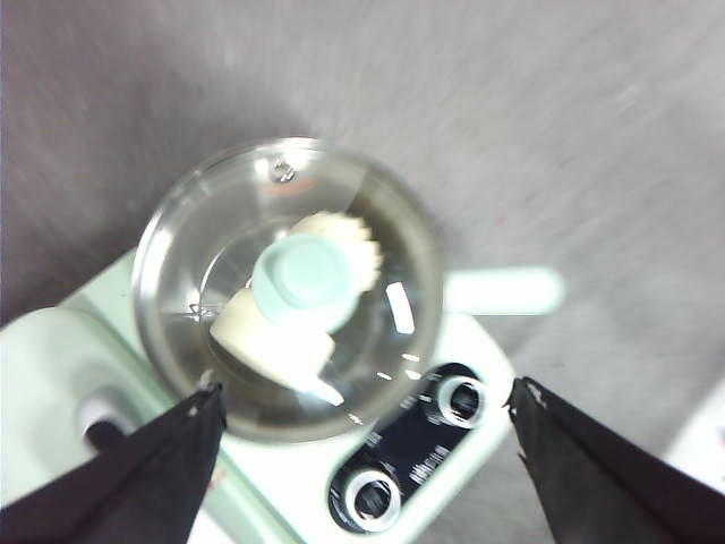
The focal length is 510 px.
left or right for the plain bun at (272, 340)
Left

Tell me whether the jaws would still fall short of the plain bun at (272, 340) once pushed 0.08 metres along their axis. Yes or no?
Yes

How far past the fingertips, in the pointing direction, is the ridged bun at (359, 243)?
0.153 metres

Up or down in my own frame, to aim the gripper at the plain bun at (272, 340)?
Down

